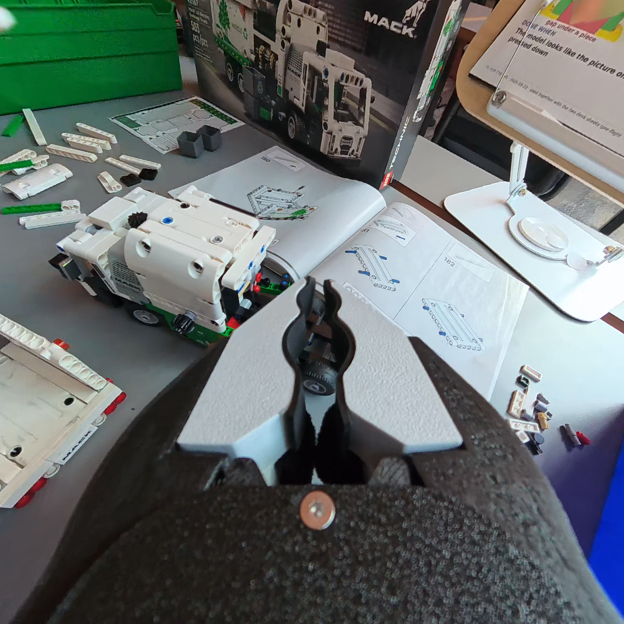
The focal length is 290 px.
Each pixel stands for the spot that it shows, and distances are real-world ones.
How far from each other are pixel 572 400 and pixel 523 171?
0.927 ft

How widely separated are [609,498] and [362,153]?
1.288 ft

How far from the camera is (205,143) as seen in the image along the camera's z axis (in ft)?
1.264

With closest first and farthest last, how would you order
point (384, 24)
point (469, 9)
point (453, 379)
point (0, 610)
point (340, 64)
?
point (453, 379), point (0, 610), point (384, 24), point (340, 64), point (469, 9)

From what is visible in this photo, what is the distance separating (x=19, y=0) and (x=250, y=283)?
633 mm

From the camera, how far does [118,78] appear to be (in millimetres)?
426

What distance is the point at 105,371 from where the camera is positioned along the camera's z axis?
215 millimetres

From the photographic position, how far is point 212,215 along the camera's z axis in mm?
177

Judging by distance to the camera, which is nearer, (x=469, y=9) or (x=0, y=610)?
(x=0, y=610)

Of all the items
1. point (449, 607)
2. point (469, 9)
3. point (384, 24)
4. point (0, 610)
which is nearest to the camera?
point (449, 607)

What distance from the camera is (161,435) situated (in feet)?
0.220

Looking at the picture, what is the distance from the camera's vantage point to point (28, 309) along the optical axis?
0.774 feet

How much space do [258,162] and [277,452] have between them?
0.396 m

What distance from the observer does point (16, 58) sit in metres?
0.354

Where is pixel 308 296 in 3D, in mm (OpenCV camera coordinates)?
(-1, -7, 122)

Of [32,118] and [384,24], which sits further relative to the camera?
[32,118]

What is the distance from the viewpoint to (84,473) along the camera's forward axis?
179 mm

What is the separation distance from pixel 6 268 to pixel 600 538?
48.9 centimetres

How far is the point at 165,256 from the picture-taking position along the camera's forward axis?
6.28 inches

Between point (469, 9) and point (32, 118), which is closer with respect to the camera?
point (32, 118)

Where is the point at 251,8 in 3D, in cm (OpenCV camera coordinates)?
(-6.9, -35.4, 33.7)

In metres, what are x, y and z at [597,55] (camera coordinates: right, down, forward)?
(0.231, -0.207, 0.223)

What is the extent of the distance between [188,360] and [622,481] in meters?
0.328
